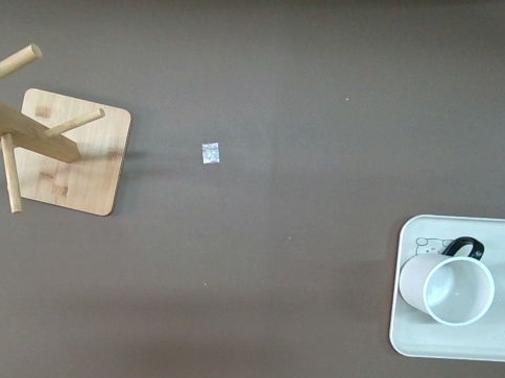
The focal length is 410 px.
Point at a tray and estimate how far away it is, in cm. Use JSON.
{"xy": [496, 338], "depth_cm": 62.4}
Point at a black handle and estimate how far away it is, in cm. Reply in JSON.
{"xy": [462, 241], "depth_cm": 58.5}
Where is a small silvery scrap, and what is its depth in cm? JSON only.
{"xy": [210, 149], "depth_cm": 60.4}
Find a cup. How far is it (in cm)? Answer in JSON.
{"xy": [449, 286], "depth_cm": 61.7}
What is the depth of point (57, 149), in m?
0.519
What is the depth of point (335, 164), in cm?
60.3
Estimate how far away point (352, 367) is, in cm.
63.2
